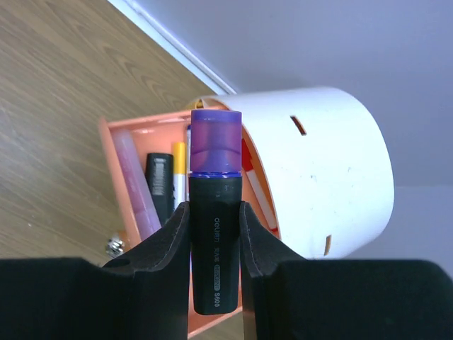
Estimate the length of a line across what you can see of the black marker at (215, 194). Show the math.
True span: about 9.3 cm
Edge pixels: (215, 110), (215, 314)
Span in the image = 314 - 110 = 204 px
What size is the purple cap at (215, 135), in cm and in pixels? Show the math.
True span: about 2.9 cm
Edge pixels: (215, 172), (216, 109)
Span in the image = sqrt((216 - 215)^2 + (172 - 109)^2) = 63 px
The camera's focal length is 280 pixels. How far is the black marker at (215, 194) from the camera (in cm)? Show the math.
Depth = focal length * true span / span in the image = 280 * 9.3 / 204 = 12.8 cm
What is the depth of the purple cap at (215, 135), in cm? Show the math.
Depth = focal length * true span / span in the image = 280 * 2.9 / 63 = 12.9 cm
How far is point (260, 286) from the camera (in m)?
0.047
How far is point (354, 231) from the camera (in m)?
0.277
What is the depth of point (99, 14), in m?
0.416
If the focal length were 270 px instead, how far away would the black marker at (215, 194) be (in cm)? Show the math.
Depth = focal length * true span / span in the image = 270 * 9.3 / 204 = 12.3 cm
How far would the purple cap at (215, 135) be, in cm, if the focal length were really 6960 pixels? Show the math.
Depth = focal length * true span / span in the image = 6960 * 2.9 / 63 = 320.4 cm
